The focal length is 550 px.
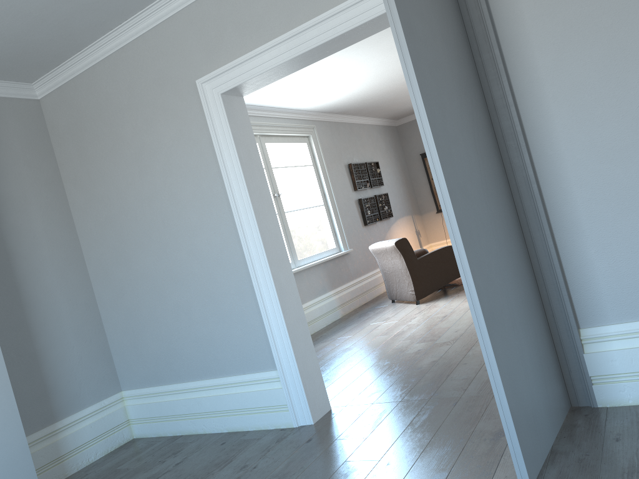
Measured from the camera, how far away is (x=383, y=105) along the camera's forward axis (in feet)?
28.1

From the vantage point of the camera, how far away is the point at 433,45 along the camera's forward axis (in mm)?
2208

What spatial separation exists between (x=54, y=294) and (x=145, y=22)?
6.48ft

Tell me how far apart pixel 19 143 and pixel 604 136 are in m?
3.74

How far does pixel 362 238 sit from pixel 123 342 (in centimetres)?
459

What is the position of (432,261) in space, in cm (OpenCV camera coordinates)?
(132, 29, 644)

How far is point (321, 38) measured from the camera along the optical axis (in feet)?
9.66

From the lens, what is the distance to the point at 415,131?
1021 centimetres

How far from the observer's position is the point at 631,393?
7.94 feet

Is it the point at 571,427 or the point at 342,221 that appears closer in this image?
the point at 571,427

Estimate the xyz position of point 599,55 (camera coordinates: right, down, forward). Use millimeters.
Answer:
(1184, -761, 2336)

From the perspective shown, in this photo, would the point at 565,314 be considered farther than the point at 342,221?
No

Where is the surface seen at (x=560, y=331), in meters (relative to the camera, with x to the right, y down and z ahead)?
(1.11, 0.44, 2.55)

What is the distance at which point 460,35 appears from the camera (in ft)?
8.25

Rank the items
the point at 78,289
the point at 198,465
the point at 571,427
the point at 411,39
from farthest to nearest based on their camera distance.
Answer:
the point at 78,289, the point at 198,465, the point at 571,427, the point at 411,39

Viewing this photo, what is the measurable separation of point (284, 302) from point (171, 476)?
1.17 metres

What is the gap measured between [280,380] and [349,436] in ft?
1.94

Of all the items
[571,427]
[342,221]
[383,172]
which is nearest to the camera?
[571,427]

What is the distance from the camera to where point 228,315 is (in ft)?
11.7

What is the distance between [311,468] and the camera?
2.71 meters

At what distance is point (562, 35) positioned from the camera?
239 centimetres

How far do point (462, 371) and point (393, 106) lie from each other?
6.06m

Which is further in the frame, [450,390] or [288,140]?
[288,140]
